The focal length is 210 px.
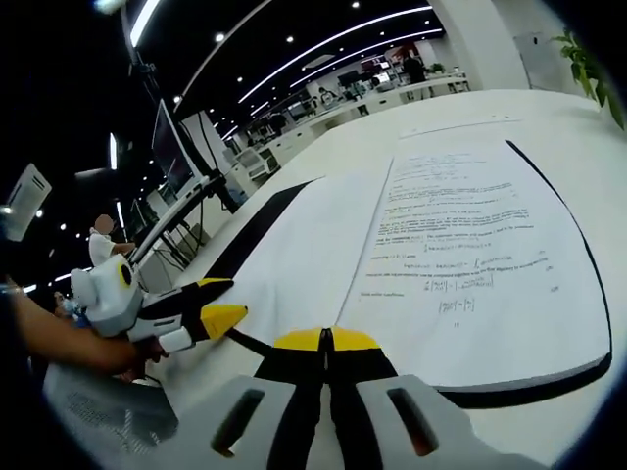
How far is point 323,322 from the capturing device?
0.133 m

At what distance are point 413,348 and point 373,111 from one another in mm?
2378

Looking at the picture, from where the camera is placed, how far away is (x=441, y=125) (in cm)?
33.8

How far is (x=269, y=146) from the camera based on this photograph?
2.720 m

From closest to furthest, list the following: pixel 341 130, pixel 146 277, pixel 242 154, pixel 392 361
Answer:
1. pixel 392 361
2. pixel 341 130
3. pixel 146 277
4. pixel 242 154

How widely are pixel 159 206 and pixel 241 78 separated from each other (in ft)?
13.049

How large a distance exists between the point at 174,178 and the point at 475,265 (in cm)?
71.8

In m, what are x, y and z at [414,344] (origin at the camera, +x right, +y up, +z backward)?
(0.049, -0.055, -0.091)

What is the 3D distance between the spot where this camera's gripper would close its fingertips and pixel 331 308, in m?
0.020

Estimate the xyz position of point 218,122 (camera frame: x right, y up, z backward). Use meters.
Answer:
(-2.880, 3.295, -4.606)

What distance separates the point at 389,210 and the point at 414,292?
9.9 centimetres

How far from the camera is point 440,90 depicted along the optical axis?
3.019 metres

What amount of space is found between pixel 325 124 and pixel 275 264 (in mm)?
2970

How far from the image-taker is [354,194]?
25.8 centimetres

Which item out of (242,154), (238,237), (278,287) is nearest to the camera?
(278,287)

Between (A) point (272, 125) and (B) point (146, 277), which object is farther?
(A) point (272, 125)

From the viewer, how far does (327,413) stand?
0.087 metres

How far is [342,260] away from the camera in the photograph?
0.173m

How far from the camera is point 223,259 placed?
33.0 centimetres

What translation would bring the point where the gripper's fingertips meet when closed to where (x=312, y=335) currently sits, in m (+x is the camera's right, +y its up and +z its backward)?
(-0.009, 0.013, 0.028)

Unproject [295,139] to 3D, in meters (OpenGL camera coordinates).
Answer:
(-0.341, 1.313, -2.459)

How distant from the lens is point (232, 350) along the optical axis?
161 millimetres

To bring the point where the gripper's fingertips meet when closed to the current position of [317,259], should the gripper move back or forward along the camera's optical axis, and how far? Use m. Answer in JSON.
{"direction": "forward", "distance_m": 0.067}

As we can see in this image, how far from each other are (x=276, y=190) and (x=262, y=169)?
9.375 ft

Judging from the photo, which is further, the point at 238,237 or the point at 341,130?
the point at 341,130

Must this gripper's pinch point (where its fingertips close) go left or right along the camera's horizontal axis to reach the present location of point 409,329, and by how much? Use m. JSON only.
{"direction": "right", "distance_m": 0.044}

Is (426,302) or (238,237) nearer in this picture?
(426,302)
